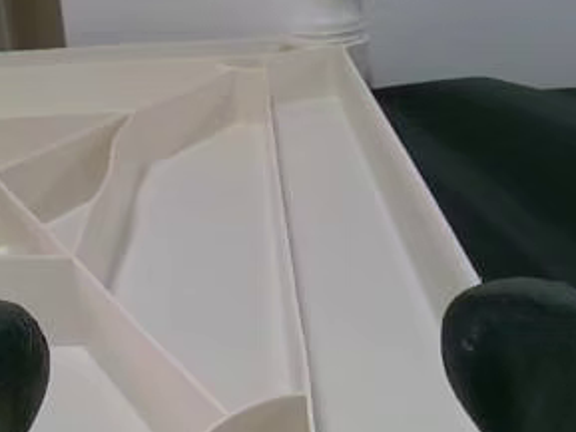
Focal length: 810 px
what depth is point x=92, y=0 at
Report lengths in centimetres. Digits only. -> 54.8
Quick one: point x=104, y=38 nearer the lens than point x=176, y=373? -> no
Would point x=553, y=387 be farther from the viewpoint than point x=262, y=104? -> no
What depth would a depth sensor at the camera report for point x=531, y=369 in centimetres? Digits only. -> 8.3
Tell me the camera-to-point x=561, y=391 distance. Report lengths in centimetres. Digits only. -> 7.8
